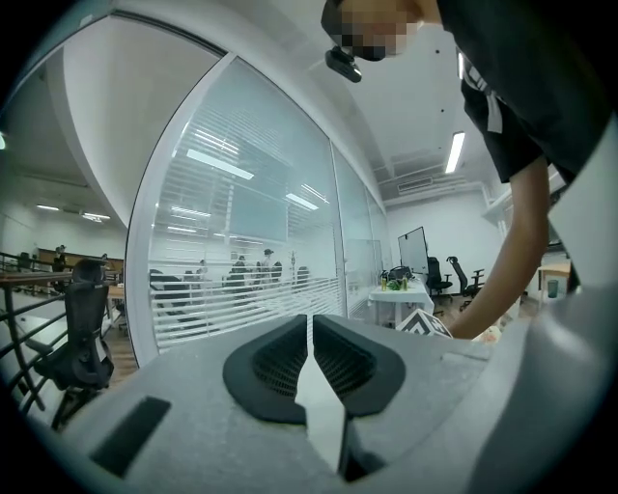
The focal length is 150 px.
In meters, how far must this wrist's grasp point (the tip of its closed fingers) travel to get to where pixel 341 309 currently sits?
1.040

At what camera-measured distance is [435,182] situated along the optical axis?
107.52 inches

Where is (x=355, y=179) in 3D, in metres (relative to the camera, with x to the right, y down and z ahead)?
(0.603, -0.850, 1.751)

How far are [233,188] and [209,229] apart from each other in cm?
18.2

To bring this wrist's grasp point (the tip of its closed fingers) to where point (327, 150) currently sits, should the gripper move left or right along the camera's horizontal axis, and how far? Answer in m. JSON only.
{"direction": "right", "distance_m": 0.162}

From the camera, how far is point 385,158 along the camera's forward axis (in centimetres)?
269.0

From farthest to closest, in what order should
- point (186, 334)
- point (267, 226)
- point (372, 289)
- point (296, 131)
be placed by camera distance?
point (372, 289) > point (296, 131) > point (267, 226) > point (186, 334)

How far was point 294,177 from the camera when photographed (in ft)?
2.565

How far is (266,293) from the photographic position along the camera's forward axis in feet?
1.826

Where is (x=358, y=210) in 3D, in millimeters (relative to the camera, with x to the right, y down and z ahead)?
(574, -402, 1622)

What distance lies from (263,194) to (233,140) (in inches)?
10.58

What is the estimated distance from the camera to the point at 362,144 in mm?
2387

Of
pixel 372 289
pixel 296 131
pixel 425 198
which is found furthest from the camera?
pixel 425 198

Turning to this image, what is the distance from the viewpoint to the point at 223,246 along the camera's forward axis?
0.450m

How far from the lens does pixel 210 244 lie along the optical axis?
41.6 cm

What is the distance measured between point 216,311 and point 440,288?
4.255 meters

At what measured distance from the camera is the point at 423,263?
2.308 metres

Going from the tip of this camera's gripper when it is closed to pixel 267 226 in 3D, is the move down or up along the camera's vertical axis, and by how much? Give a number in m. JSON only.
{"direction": "up", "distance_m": 0.135}

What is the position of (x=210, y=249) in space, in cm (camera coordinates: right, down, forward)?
(-31.5, 1.3, 41.2)

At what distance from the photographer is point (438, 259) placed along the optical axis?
299.0 centimetres

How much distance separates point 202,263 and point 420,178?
4.253m

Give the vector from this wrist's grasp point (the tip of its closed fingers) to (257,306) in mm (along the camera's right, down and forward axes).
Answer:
(-206, 180, 406)

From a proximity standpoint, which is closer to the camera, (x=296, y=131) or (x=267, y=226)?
(x=267, y=226)

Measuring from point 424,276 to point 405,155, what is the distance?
2.909m

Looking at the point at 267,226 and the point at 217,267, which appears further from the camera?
the point at 267,226

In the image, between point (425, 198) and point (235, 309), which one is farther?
point (425, 198)

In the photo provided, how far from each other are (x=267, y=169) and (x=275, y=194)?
0.128 m
